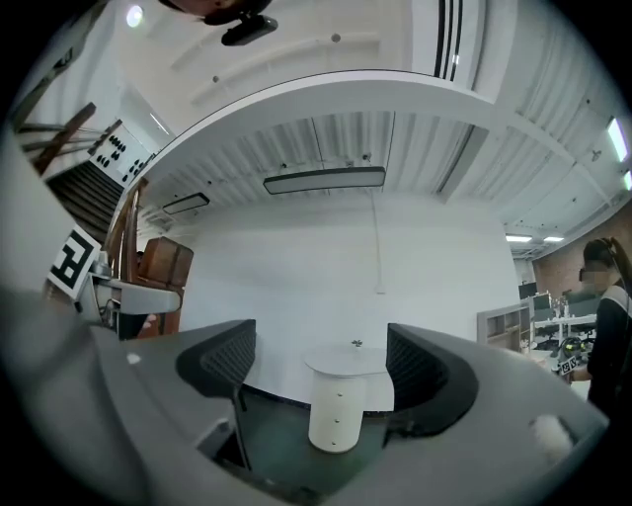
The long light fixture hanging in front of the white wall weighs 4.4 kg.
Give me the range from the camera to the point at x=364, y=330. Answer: 4.1 ft
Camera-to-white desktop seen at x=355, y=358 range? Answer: 3.1 ft
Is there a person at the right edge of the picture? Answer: Yes, a person in dark clothing is standing at the right edge.
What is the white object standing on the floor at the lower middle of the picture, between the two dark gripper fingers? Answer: It is a small round white table with a thick cylindrical base.
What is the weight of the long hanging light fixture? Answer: 4.4 kg
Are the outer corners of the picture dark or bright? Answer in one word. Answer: Dark
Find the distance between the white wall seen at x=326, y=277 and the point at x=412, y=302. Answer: 2.9 ft
